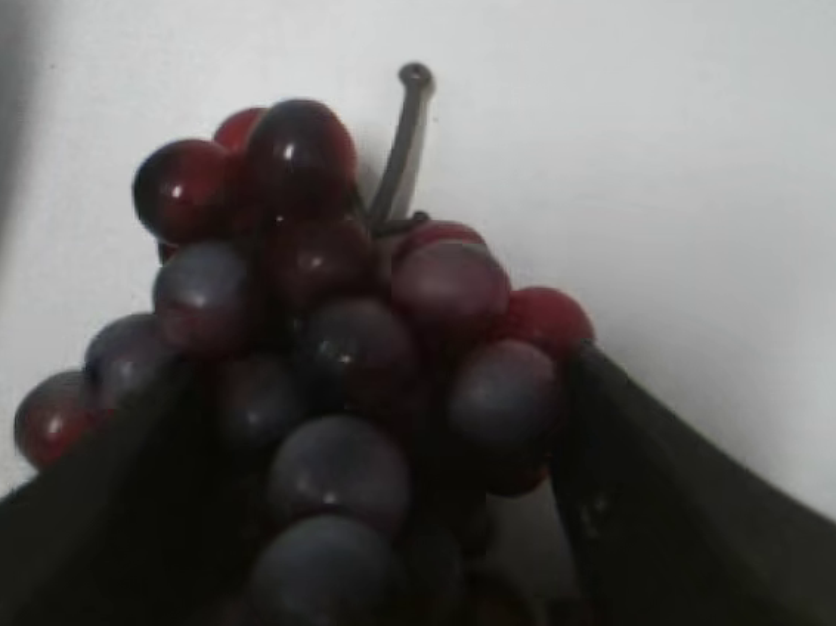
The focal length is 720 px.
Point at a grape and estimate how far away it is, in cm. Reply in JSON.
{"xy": [337, 464], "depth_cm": 9.5}
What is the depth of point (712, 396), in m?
0.138
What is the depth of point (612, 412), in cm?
9.6
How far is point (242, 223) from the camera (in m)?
0.126
